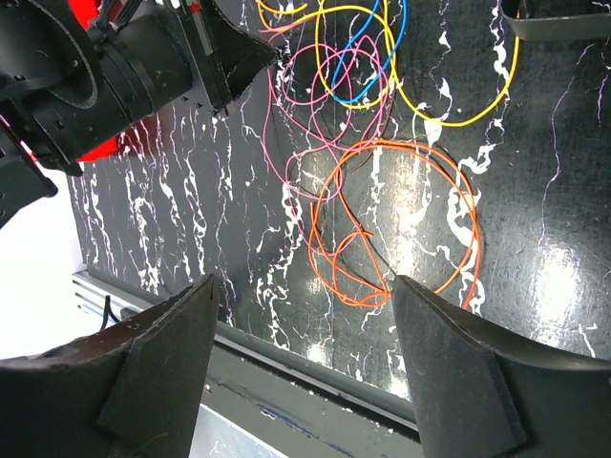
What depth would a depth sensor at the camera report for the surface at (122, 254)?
63 centimeters
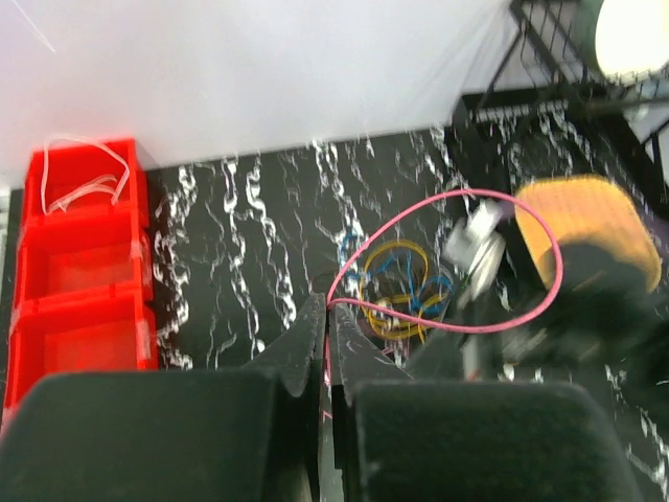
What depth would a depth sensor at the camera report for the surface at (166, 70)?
52 centimeters
